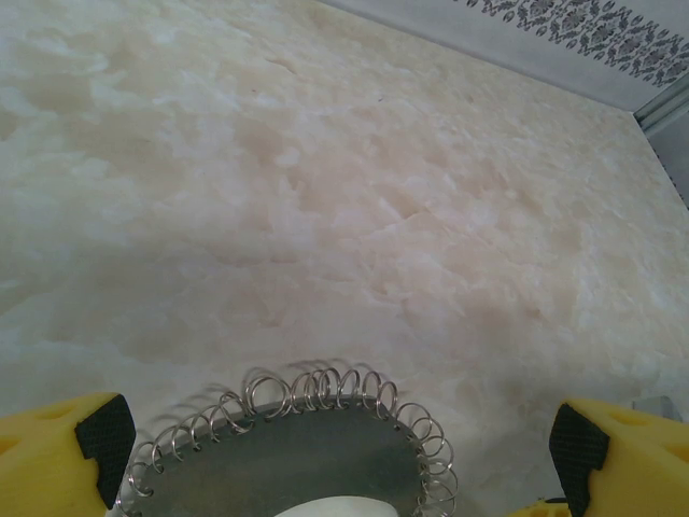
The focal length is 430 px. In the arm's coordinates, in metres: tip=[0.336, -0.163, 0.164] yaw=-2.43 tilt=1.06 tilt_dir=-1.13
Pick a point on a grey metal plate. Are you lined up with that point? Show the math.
Grey metal plate: pixel (293, 460)
Spot straight below the gripper: (208, 471)
Gap right in the image ≈ 0.043 m
Gap up in the image ≈ 0.007 m
Image right, in the arm's axes = (cos(yaw), sin(yaw)) = (cos(-2.43), sin(-2.43)) = (-0.757, -0.653)
Image up, in the arm's axes = (-sin(yaw), cos(yaw)) = (0.653, -0.757)
Move = gap right × image right + gap up × image up = 0.043 × (-0.757, -0.653) + 0.007 × (0.653, -0.757) = (-0.028, -0.033) m
New position = tip + move = (0.336, -0.163) + (-0.028, -0.033) = (0.308, -0.196) m
Length of the move = √((-0.028)² + (-0.033)²) = 0.043 m
Lined up (within 0.02 m)? 0.043 ≥ 0.02, so no
